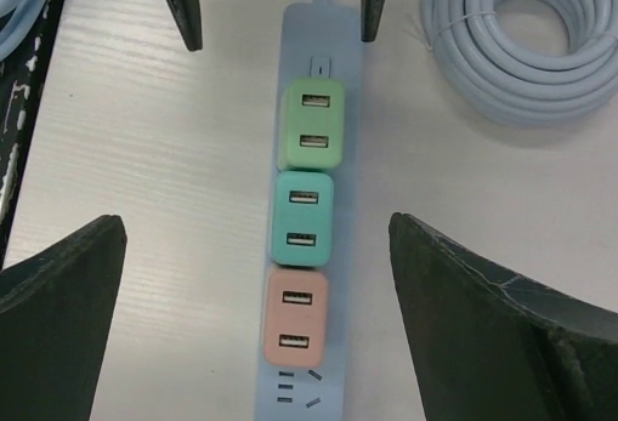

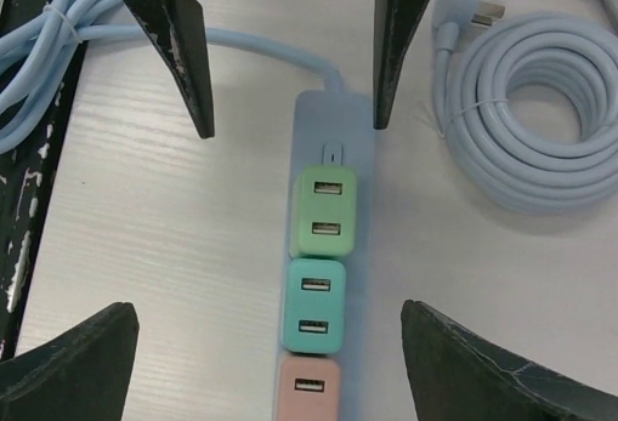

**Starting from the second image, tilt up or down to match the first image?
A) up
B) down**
B

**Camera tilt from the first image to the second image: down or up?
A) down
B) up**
B

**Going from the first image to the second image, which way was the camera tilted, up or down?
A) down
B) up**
B

